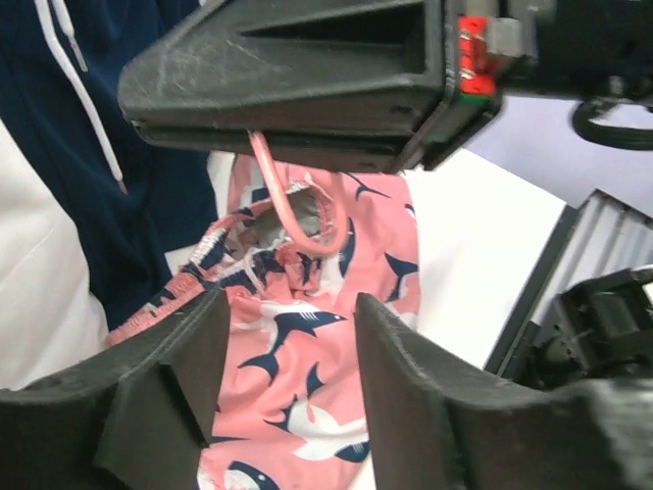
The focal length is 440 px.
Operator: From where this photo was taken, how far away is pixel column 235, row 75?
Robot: 0.115 m
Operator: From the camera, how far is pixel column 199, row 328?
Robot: 0.107 m
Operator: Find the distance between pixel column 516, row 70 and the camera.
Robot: 0.108 m
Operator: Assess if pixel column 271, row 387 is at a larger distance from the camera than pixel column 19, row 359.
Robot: yep
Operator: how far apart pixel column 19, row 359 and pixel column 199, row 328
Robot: 0.140 m
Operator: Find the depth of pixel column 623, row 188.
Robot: 0.617 m
